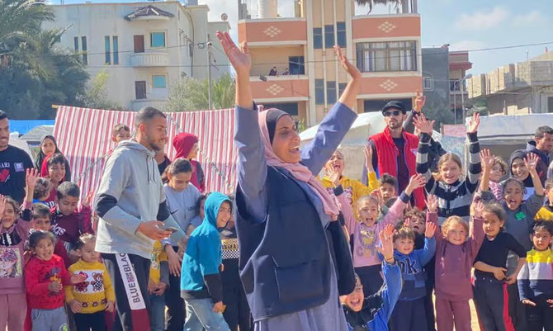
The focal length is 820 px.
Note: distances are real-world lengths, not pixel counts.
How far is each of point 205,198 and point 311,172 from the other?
410 cm

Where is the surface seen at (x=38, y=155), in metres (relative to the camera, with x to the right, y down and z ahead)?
(-2.99, -0.12, 10.26)

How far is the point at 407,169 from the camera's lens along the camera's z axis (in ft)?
28.1

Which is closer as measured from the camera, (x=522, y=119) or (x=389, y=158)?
(x=389, y=158)

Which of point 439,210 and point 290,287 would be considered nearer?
point 290,287

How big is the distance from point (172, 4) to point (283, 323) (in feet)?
173

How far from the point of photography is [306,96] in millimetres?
43719

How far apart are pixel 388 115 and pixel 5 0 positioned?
27.9m

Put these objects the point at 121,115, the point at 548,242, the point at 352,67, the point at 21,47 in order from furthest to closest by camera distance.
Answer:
1. the point at 21,47
2. the point at 121,115
3. the point at 548,242
4. the point at 352,67

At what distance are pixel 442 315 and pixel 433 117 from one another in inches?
1673

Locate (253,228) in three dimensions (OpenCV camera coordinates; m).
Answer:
(-0.11, 0.30, 3.85)

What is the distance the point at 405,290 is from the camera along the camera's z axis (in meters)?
7.36

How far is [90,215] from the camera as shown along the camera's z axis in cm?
805

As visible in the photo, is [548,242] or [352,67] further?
[548,242]

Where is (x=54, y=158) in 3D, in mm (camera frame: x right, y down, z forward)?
(-2399, -80, 8844)

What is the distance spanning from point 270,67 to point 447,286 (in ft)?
121

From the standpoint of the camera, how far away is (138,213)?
549 cm

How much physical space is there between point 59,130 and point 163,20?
4221 cm

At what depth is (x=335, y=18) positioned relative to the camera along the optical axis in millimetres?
44125

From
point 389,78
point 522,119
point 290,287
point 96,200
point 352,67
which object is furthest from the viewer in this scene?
point 389,78

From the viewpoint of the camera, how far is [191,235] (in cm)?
723

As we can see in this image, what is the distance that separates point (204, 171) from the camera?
13.2 m

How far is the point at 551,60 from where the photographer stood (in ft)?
140
